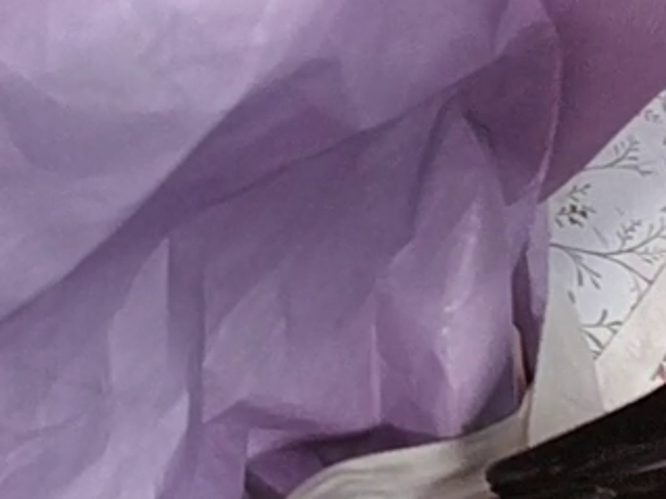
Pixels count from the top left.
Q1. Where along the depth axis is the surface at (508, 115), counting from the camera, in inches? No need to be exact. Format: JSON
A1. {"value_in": 5}

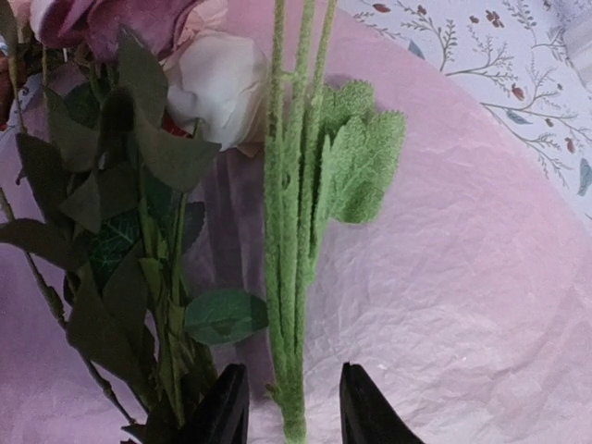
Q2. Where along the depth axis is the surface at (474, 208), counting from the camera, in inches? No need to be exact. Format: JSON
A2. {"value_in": 5}

